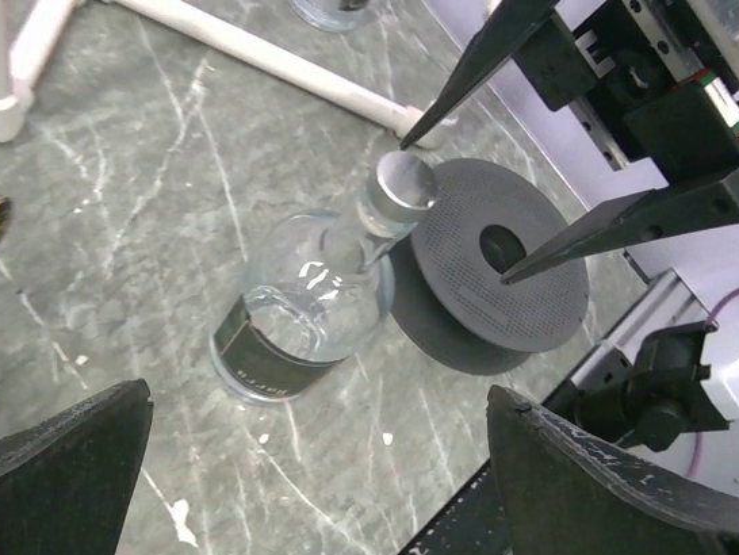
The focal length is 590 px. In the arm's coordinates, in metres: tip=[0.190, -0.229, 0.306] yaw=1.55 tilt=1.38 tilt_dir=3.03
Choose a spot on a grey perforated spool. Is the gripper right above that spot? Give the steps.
Grey perforated spool: pixel (479, 324)
Going straight down, the gripper lands at: (148, 537)
Error right in the picture ≈ 0.229 m
Error up in the picture ≈ 0.174 m
Picture right, in the arm's axes = (cos(yaw), sin(yaw)) = (cos(1.55), sin(1.55)) = (0.021, 1.000)
Picture up, in the arm's axes = (-sin(yaw), cos(yaw)) = (-1.000, 0.021)
Move = error right × picture right + error up × picture up = 0.229 × (0.021, 1.000) + 0.174 × (-1.000, 0.021) = (-0.169, 0.233) m
Goal = tip + move = (0.190, -0.229) + (-0.169, 0.233) = (0.021, 0.004) m
Distance to move = √((-0.169)² + 0.233²) = 0.288 m
Lined up (within 0.02 m)? 0.288 ≥ 0.02, so no
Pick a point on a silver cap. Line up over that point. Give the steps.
Silver cap: pixel (404, 182)
Going straight down, the gripper lands at: (148, 537)
Error right in the picture ≈ 0.058 m
Error up in the picture ≈ 0.129 m
Picture right, in the arm's axes = (cos(yaw), sin(yaw)) = (cos(1.55), sin(1.55)) = (0.021, 1.000)
Picture up, in the arm's axes = (-sin(yaw), cos(yaw)) = (-1.000, 0.021)
Move = error right × picture right + error up × picture up = 0.058 × (0.021, 1.000) + 0.129 × (-1.000, 0.021) = (-0.128, 0.061) m
Goal = tip + move = (0.190, -0.229) + (-0.128, 0.061) = (0.062, -0.168) m
Distance to move = √((-0.128)² + 0.061²) = 0.142 m
Lined up before the move (within 0.02 m)? 0.142 ≥ 0.02, so no
